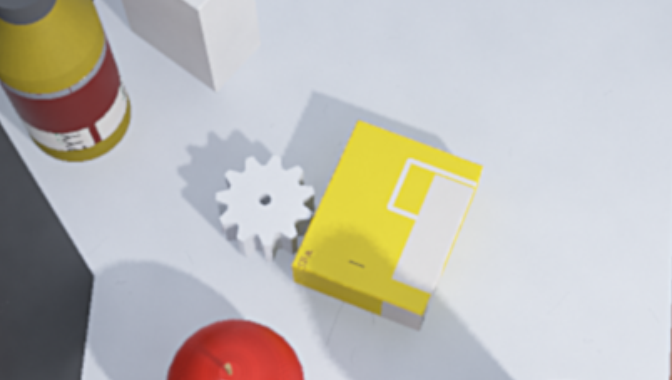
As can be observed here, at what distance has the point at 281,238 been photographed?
0.575m

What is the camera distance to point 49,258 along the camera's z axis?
0.497 metres

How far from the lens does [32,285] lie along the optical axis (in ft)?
1.551

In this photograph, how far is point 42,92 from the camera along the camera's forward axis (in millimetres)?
540

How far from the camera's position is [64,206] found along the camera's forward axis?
1.966ft

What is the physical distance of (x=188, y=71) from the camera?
629mm
